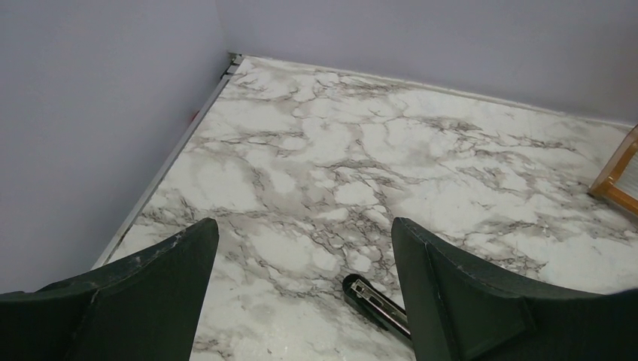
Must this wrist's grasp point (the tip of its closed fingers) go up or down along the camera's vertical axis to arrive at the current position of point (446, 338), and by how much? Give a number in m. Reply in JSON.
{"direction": "down", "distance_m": 0.024}

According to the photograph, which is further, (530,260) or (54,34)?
(530,260)

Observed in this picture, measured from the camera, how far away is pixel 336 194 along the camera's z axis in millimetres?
445

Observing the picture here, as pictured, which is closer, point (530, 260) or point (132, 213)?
point (530, 260)

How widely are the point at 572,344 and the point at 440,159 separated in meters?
0.459

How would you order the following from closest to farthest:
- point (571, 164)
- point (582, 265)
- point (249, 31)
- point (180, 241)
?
1. point (180, 241)
2. point (582, 265)
3. point (571, 164)
4. point (249, 31)

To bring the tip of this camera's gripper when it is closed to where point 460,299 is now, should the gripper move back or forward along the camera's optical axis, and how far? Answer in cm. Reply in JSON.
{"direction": "back", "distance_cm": 6.9}

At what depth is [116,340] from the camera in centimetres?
7.3

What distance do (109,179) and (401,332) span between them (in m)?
0.396

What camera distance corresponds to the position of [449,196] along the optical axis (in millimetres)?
447

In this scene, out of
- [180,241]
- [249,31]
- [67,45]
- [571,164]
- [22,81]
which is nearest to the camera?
[180,241]

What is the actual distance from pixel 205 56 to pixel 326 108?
0.782ft

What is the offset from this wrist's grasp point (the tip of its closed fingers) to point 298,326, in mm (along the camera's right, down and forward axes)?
(-18, 135, 200)

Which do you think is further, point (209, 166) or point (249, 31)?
point (249, 31)

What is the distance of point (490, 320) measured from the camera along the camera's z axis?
0.067 metres

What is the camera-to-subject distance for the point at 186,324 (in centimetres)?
11.2

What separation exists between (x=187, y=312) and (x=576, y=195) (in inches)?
20.85

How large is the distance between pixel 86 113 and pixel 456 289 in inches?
16.73

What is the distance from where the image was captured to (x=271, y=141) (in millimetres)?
496

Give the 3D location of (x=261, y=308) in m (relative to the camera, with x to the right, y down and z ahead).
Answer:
(-0.067, 0.137, 0.358)

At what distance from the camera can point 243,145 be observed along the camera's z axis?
49.1 centimetres

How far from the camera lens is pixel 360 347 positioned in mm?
339

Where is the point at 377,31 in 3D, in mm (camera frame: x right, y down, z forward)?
(91, -253, 536)

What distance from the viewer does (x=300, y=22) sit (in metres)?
0.560

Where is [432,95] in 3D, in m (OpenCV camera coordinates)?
(0.193, -0.155, 0.565)

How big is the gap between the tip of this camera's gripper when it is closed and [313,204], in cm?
28.6

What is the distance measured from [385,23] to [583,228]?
411mm
